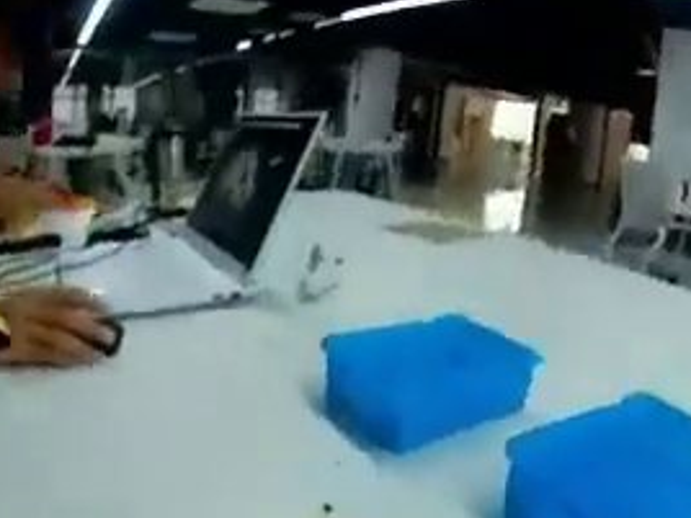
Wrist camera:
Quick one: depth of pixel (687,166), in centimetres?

416.4 centimetres

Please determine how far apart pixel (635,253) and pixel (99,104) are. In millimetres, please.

4977 millimetres

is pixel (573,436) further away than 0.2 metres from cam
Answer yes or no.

yes

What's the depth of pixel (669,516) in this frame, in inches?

9.7 inches

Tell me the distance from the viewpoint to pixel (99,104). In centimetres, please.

502.8 centimetres

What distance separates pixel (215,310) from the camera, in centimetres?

67.4 centimetres

